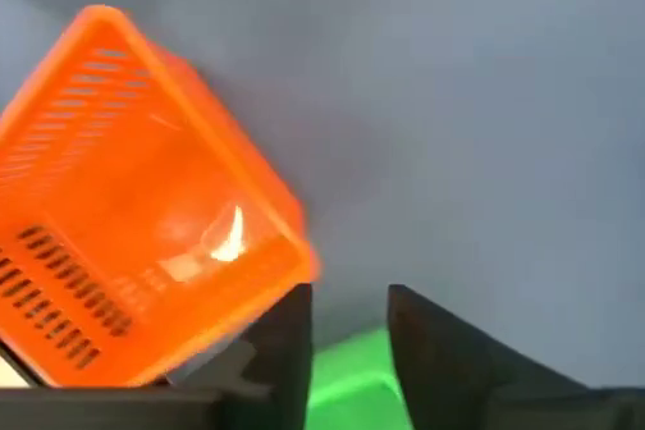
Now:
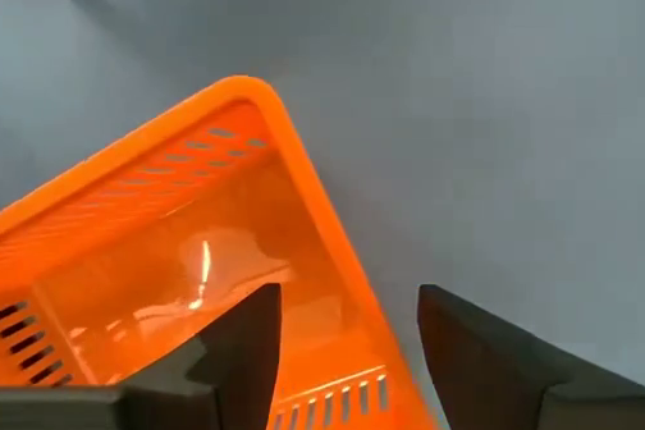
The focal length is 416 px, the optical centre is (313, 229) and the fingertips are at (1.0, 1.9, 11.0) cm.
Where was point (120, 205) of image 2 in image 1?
[61, 140]
